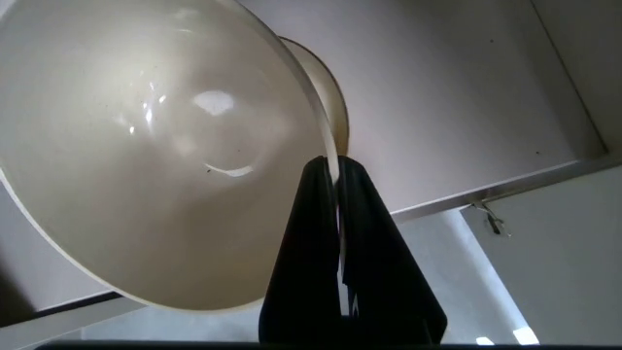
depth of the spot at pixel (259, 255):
16.4 centimetres
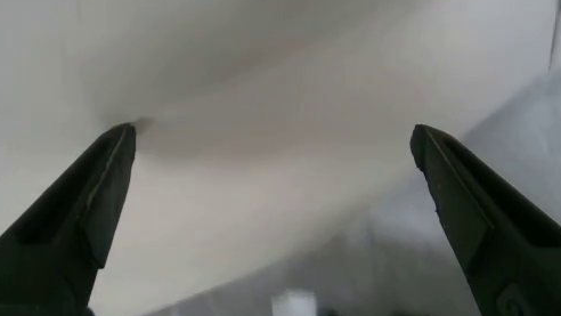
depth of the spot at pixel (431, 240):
63.4 centimetres
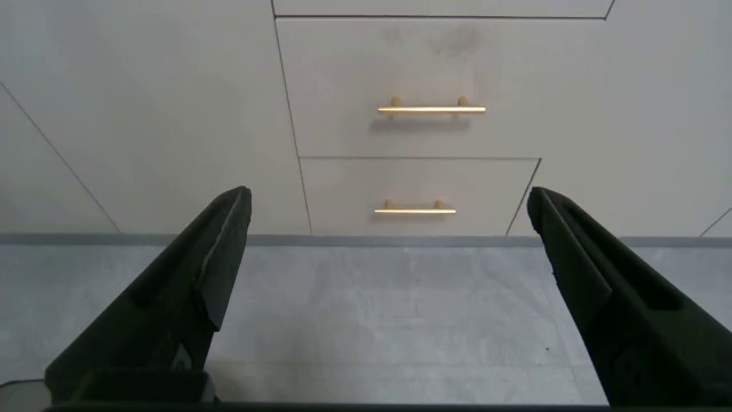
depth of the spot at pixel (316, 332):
72.0 centimetres
